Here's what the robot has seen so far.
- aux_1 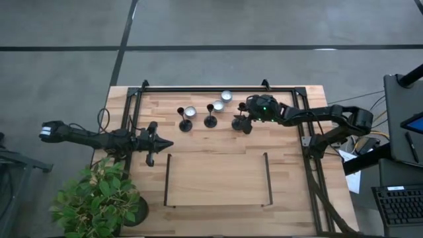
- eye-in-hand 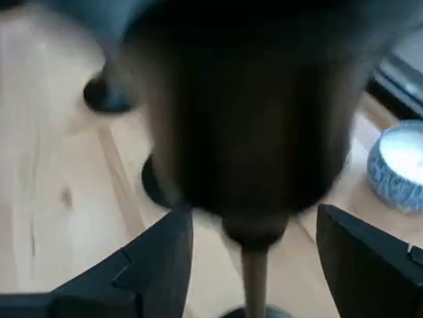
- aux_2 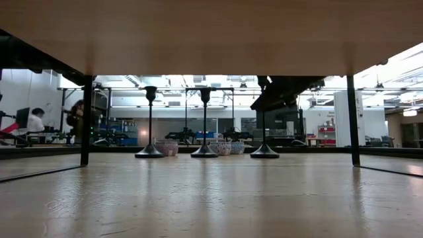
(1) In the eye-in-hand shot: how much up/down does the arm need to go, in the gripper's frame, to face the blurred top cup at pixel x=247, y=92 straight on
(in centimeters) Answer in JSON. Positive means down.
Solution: {"down_cm": -4.7}
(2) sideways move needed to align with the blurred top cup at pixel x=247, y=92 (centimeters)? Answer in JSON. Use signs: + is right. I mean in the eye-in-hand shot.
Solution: {"right_cm": -0.7}
